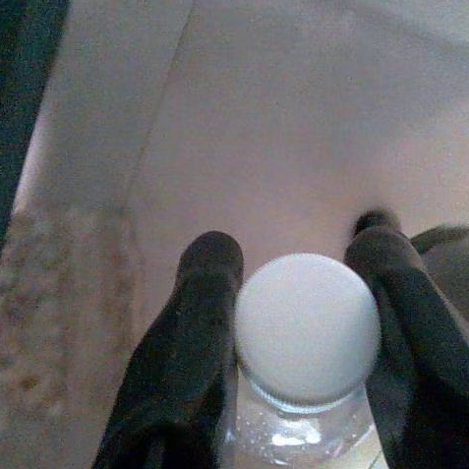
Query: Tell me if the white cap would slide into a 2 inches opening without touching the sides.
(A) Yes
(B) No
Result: A
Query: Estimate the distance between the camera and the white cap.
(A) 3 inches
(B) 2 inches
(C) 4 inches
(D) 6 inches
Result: A
